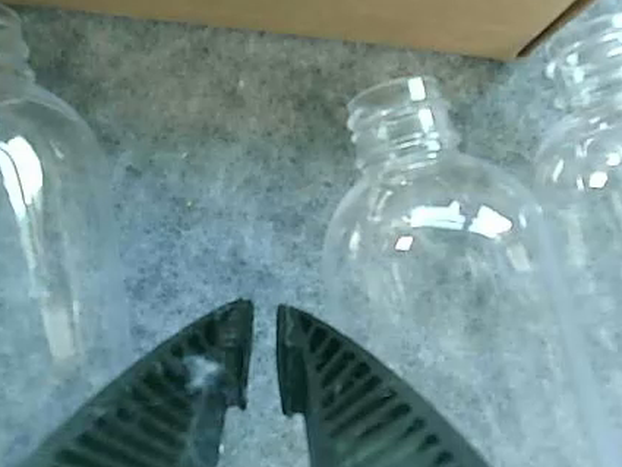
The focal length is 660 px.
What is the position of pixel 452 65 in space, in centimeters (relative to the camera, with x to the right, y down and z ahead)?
(3.2, -3.8, 14.6)

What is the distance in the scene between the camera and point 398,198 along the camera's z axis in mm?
142

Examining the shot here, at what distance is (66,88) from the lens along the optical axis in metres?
0.141

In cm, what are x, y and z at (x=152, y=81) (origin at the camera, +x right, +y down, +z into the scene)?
(-3.4, -3.3, 14.2)

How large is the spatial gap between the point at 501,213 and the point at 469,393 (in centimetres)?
3.9

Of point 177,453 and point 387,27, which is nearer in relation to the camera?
point 177,453

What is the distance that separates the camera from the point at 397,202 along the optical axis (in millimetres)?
142

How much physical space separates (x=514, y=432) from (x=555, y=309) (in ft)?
0.088

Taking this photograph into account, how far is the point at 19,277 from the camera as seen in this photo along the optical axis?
0.136 m

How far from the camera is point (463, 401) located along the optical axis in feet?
0.456

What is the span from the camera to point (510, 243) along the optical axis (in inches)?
5.62

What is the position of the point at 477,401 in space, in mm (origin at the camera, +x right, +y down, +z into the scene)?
(35, 35, 139)

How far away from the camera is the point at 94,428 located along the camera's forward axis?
0.299ft

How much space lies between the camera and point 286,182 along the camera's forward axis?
0.142 meters

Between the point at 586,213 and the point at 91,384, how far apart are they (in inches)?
4.34

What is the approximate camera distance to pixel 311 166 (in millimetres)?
142

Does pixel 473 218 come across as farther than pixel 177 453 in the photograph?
Yes

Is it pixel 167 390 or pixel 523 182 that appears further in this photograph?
pixel 523 182

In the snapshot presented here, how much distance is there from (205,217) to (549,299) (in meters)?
0.075

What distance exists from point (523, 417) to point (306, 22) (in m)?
0.094

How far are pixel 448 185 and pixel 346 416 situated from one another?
65 mm
